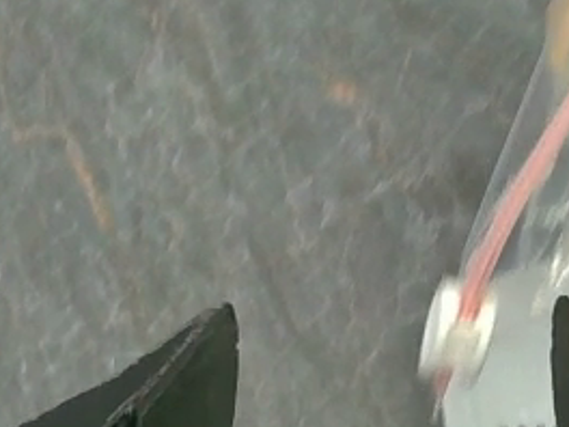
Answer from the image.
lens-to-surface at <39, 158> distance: 56.5 centimetres
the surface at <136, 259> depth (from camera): 50.4 centimetres
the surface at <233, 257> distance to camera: 46.9 centimetres
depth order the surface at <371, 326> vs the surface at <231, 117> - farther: The surface at <231, 117>
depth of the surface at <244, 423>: 44.1 centimetres
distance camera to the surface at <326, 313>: 43.2 centimetres
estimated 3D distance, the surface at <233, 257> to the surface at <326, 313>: 6.7 centimetres
